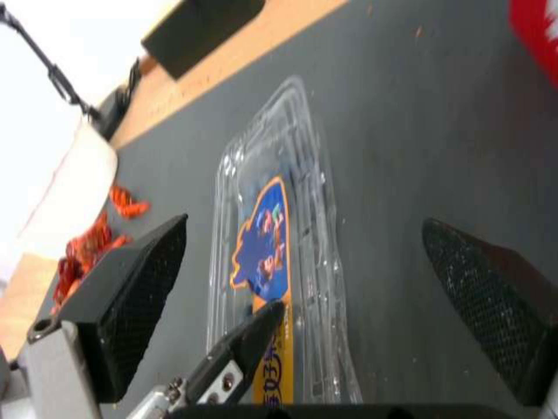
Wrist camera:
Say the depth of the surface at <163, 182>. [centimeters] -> About 41.6 cm
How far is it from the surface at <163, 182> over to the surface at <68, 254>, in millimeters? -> About 212 mm
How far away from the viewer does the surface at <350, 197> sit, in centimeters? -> About 21.9 cm
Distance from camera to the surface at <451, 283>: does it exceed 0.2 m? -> No
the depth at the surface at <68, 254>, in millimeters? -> About 472 mm
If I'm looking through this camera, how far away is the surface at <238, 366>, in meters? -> About 0.152 m
